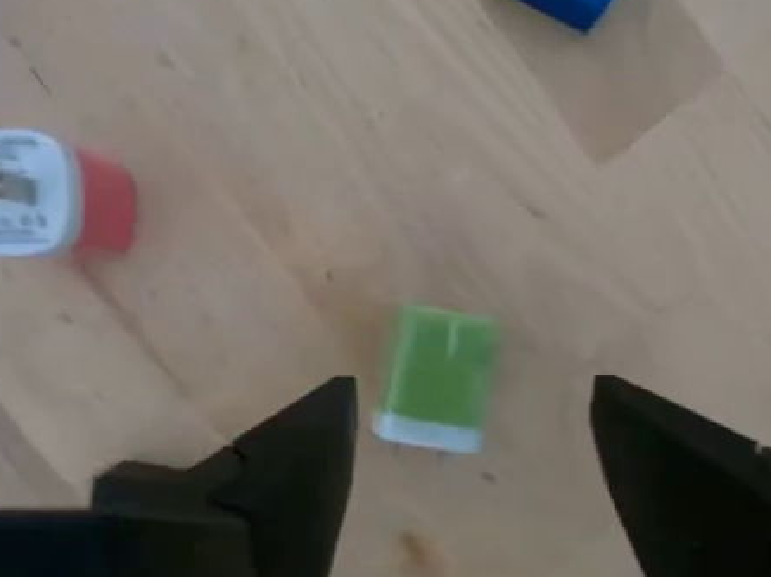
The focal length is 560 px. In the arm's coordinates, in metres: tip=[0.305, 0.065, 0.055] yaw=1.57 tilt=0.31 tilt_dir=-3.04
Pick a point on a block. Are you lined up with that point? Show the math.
Block: pixel (429, 417)
Where the gripper would land: (465, 364)
Gap right in the picture ~ -0.009 m
Gap up in the picture ~ -0.013 m
Picture right, in the arm's axes = (cos(yaw), sin(yaw)) = (cos(1.57), sin(1.57)) = (0.001, 1.000)
Picture up, in the arm's axes = (-sin(yaw), cos(yaw)) = (-1.000, 0.001)
Move = gap right * picture right + gap up * picture up = -0.009 * (0.001, 1.000) + (-0.013) * (-1.000, 0.001) = (0.013, -0.009) m
Target = tip + move = (0.305, 0.065) + (0.013, -0.009) = (0.318, 0.056) m
Distance to move = sqrt(0.013**2 + (-0.009)**2) = 0.016 m
Lined up (within 0.02 m)? 0.016 < 0.02, so yes
